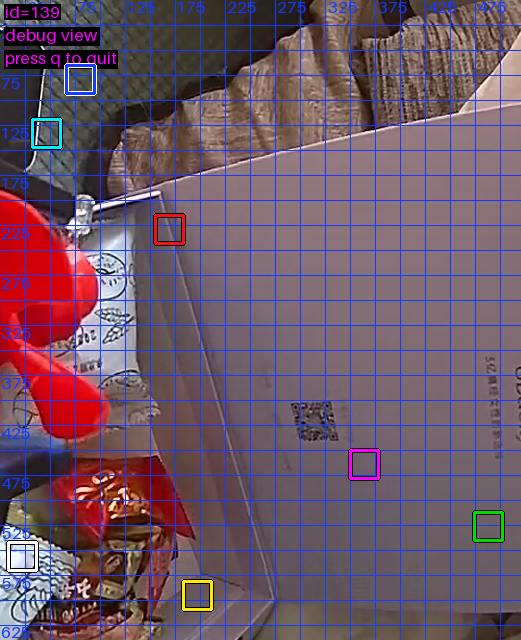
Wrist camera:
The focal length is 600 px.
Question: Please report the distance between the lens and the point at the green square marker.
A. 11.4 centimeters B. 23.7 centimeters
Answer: B

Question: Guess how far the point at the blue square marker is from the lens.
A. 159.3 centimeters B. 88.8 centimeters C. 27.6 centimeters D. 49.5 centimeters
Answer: C

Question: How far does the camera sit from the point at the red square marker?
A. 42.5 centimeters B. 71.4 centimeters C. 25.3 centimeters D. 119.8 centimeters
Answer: C

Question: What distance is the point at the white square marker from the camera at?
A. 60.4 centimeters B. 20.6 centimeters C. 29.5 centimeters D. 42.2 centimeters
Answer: B

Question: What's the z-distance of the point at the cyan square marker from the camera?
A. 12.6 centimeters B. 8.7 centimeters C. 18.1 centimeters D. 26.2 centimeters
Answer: D

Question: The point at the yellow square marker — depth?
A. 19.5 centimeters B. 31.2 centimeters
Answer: B

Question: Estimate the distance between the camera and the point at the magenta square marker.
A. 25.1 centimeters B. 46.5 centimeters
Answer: A

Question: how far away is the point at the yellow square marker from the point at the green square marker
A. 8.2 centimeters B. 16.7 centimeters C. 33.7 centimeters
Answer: B

